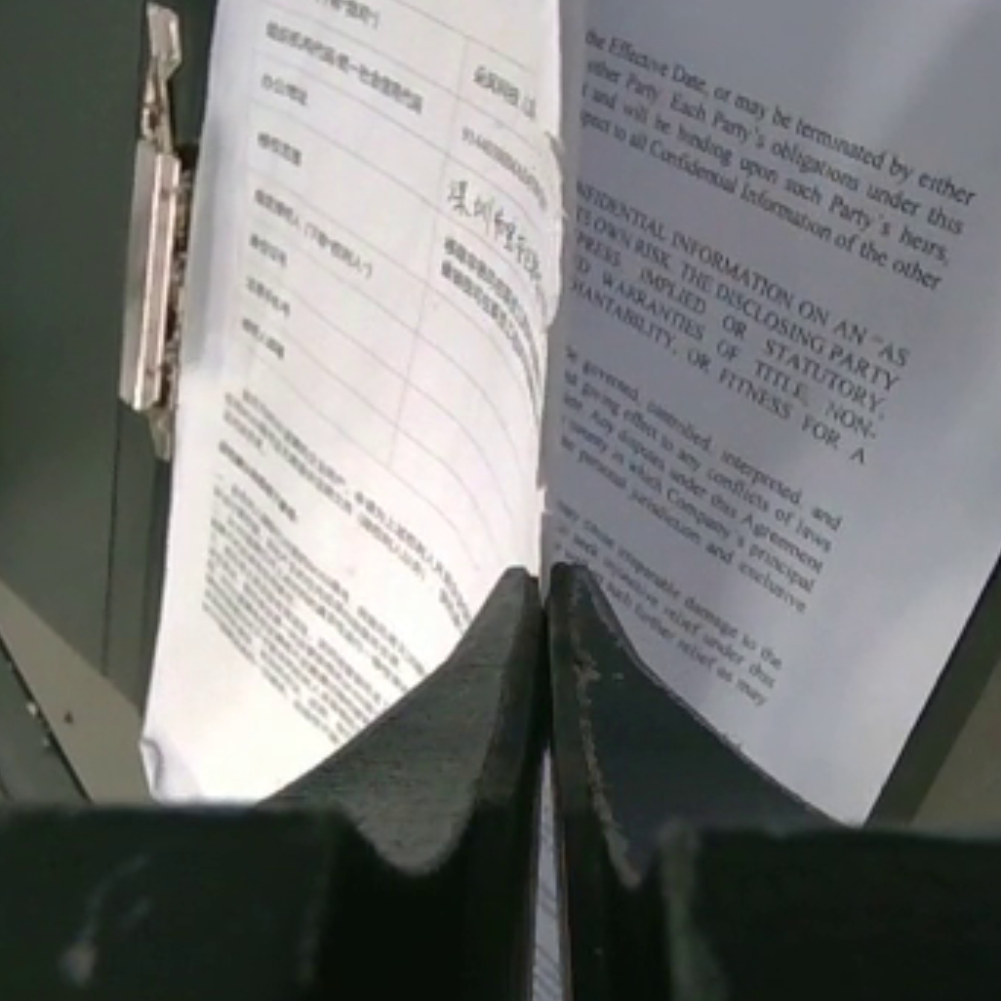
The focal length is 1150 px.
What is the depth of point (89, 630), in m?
0.402
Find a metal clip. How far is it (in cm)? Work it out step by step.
Location: (162, 180)
Opposite edges: (145, 412), (175, 12)
Span in pixels = √((175 - 145)² + (412 - 12)²) = 401 px
Actual span ≈ 10.2 cm
Depth = focal length × actual span / span in pixels = 1150 × 10.2 / 401 = 29.3 cm
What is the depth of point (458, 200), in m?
0.232
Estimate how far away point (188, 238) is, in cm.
30.0
